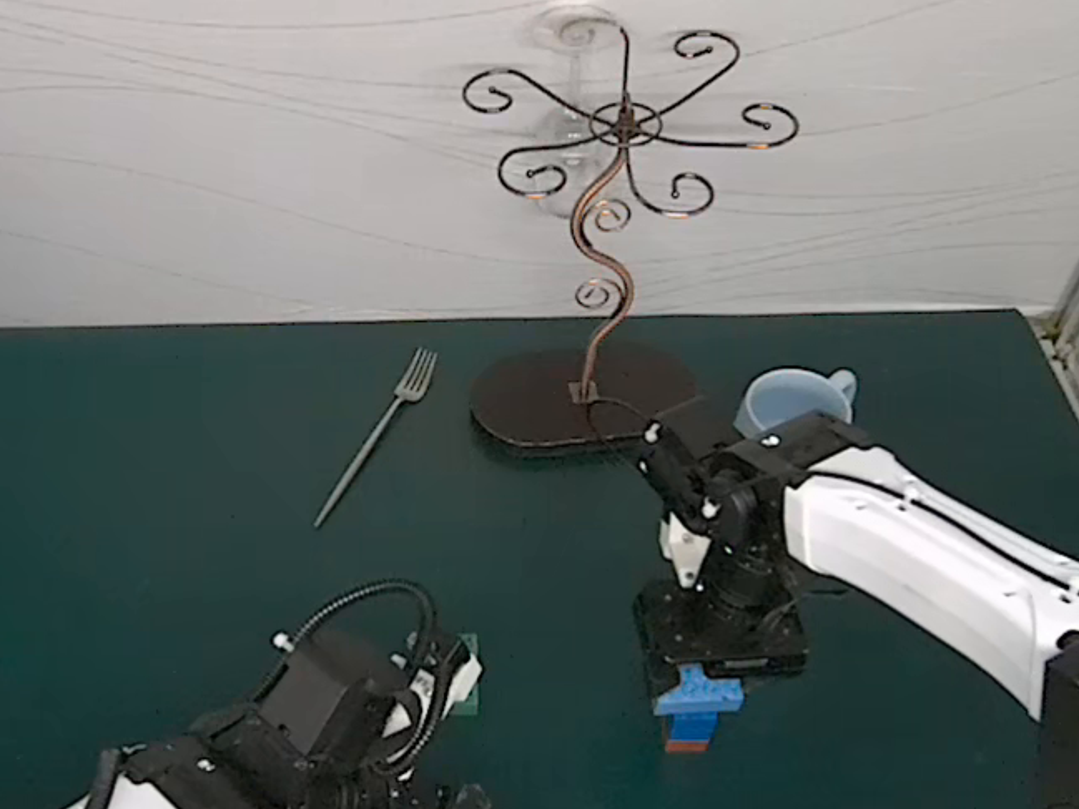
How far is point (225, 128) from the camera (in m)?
1.12
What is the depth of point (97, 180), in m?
1.14
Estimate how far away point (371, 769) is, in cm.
73.7
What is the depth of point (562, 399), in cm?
116.8
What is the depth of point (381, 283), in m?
1.28
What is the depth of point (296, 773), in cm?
65.3
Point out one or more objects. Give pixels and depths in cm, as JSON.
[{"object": "silver metal fork", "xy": [423, 366], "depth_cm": 119.0}, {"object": "brown metal mug tree", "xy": [559, 399], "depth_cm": 116.9}]
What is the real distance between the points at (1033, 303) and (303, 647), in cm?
95.4
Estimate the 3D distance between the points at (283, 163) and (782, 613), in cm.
63.3
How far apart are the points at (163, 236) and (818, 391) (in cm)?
65.6
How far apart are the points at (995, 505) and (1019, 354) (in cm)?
22.1
